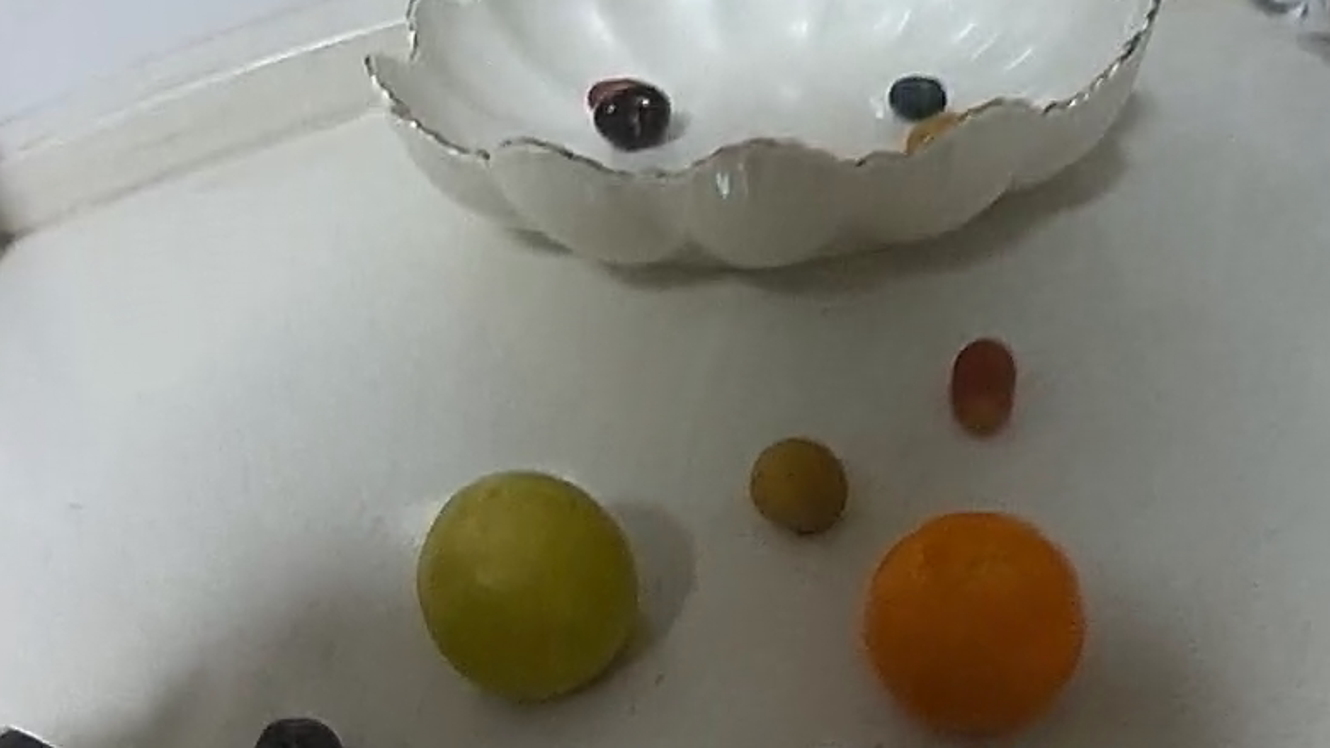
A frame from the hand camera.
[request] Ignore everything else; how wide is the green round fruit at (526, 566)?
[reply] 4.9 centimetres.
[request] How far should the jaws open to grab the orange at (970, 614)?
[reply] 4.4 centimetres.
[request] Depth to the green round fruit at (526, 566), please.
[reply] 20.5 centimetres.
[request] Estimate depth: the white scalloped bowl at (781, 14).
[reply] 44.6 centimetres.
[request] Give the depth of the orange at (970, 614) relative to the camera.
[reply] 19.8 centimetres.
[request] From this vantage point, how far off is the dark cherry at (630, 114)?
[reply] 37.2 centimetres.
